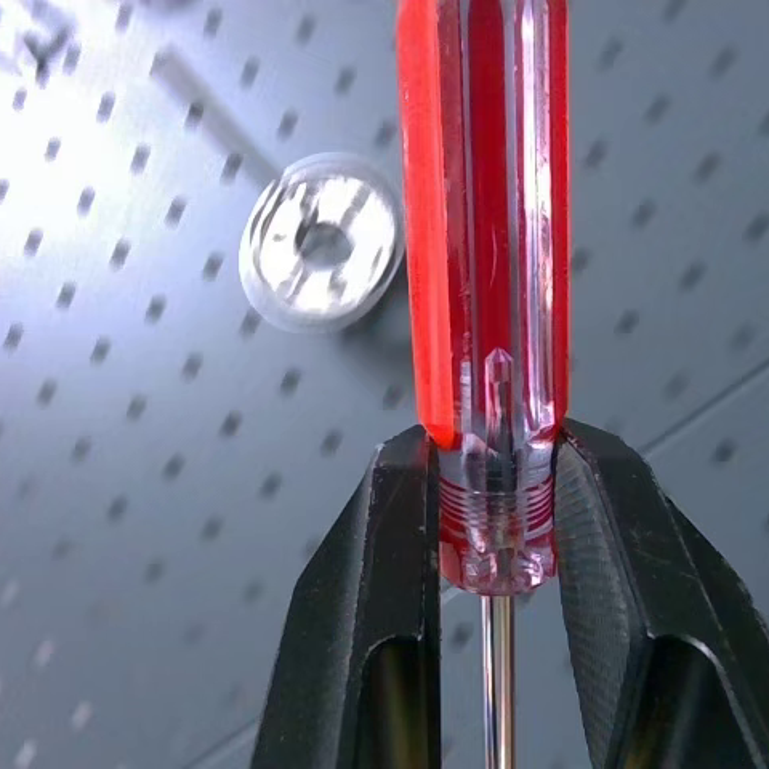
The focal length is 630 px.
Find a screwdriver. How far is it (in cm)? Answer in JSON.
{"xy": [483, 63], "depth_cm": 8.3}
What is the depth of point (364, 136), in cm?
22.8
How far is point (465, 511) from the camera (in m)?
0.096
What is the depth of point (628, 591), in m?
0.063
